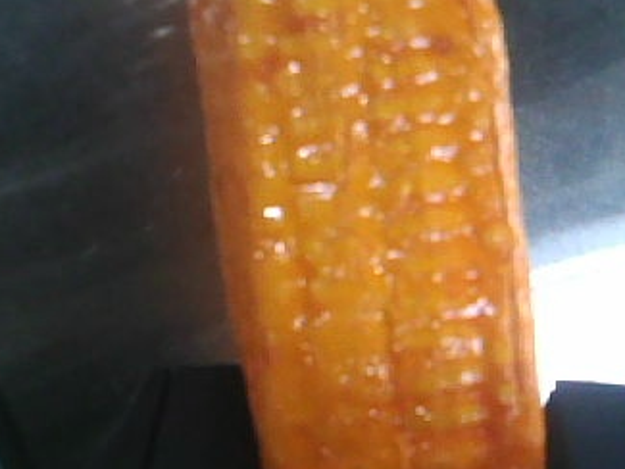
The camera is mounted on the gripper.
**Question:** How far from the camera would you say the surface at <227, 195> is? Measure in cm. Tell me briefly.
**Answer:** The surface at <227, 195> has a depth from the camera of 9.7 cm.

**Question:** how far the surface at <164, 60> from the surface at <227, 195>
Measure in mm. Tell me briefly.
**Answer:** distance from the surface at <164, 60> to the surface at <227, 195> is roughly 63 mm

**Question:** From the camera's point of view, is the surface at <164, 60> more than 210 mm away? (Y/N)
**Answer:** N

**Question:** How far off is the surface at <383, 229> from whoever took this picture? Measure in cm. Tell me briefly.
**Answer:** The surface at <383, 229> appears at a camera distance of 9.1 cm.

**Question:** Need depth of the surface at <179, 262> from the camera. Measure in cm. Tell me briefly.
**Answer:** Seen from the camera, the surface at <179, 262> lies at a depth of 15.2 cm.

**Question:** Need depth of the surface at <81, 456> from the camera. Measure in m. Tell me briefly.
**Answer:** The distance from the camera to the surface at <81, 456> is 0.149 m.

